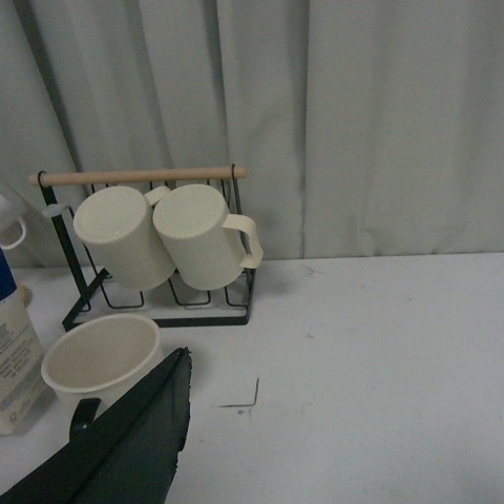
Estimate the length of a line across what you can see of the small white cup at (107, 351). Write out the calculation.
Real size ≈ 9.2 cm
Endpoints: (58, 395), (146, 318)
Apparent size = sqrt((146 - 58)^2 + (395 - 318)^2) = 117 px
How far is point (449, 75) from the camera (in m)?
0.461
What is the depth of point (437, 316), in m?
0.509
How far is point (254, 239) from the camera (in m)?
0.440
